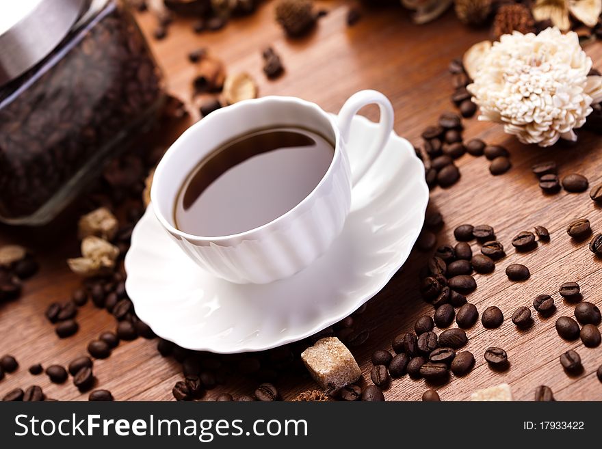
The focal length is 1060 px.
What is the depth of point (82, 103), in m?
0.556
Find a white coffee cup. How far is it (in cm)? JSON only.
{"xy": [289, 227], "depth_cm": 44.0}
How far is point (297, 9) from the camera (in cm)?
61.9
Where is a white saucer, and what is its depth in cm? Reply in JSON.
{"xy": [297, 294], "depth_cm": 47.0}
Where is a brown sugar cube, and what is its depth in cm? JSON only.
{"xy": [331, 363], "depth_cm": 44.5}
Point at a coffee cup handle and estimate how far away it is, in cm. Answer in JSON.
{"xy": [382, 127], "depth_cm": 47.8}
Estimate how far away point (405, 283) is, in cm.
48.0
